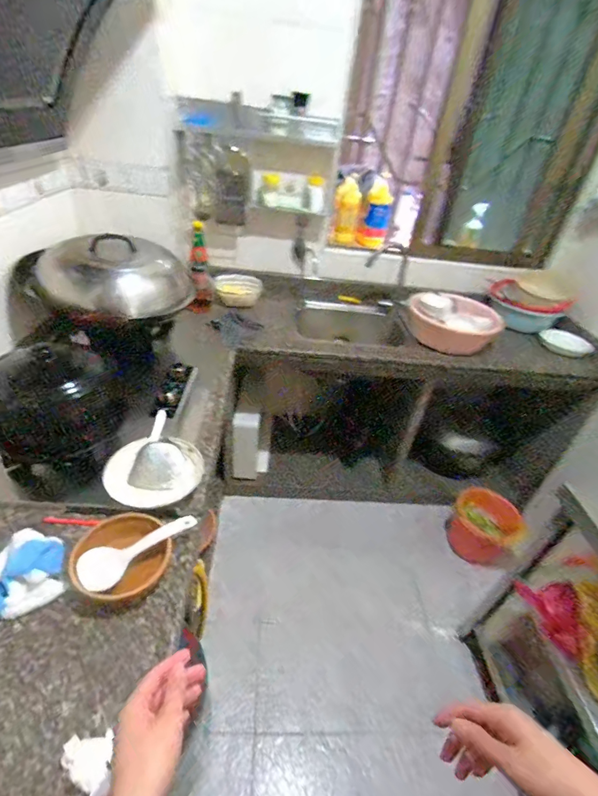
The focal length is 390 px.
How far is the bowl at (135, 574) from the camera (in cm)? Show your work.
Endpoints: (68, 559), (171, 559)
Real size ≈ 16.6 cm
Size in the image = 171 - 68 = 103 px
Distance = focal length * real size / size in the image = 390 * 16.6 / 103 = 62.9 cm
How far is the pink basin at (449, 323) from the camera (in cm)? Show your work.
Endpoints: (406, 314), (504, 328)
Real size ≈ 37.3 cm
Size in the image = sqrt((504 - 406)^2 + (328 - 314)^2) = 99 px
Distance = focal length * real size / size in the image = 390 * 37.3 / 99 = 146.9 cm
